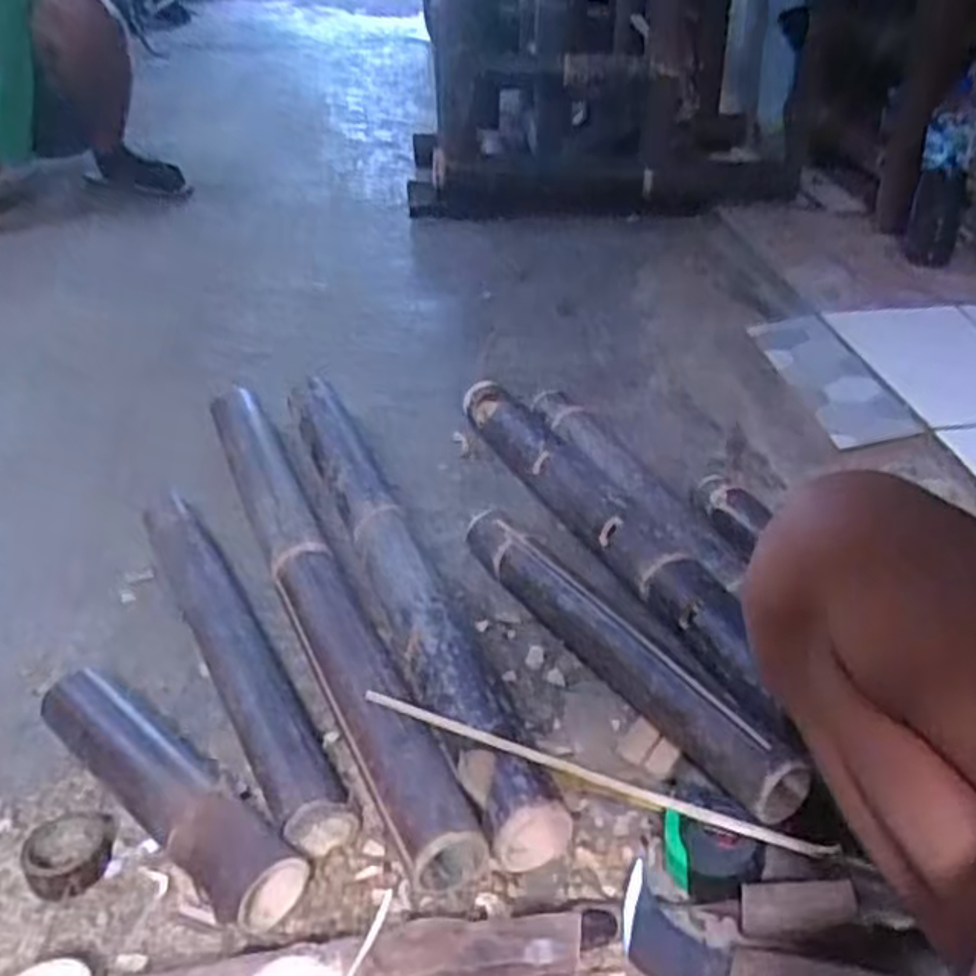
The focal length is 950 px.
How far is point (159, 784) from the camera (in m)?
0.728
